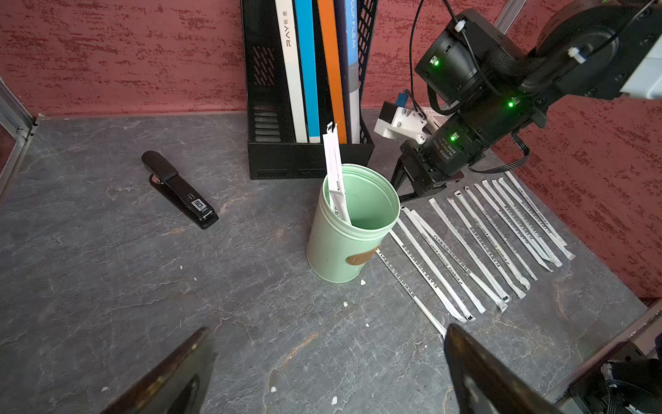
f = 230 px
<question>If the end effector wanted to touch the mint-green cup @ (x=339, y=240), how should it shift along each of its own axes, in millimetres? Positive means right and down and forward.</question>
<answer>+14, +84, +183</answer>
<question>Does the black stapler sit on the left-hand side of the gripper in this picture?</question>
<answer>yes</answer>
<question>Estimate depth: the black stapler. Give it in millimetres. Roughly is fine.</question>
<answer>379</answer>
